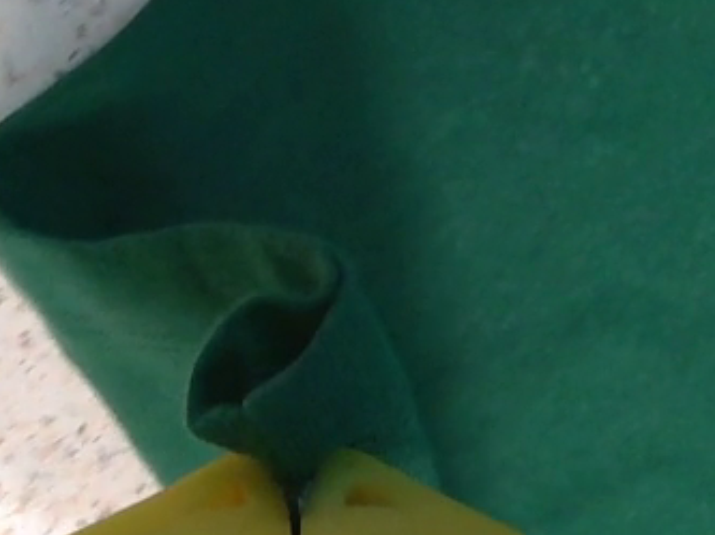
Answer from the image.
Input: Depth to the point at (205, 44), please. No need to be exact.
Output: 6 inches
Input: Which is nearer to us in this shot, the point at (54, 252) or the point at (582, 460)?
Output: The point at (54, 252)
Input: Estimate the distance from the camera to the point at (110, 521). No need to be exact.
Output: 3 inches
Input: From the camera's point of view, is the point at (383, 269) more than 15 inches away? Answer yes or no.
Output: No
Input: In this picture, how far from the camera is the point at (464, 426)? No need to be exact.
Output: 9 inches
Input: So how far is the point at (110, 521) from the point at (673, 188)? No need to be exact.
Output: 7 inches
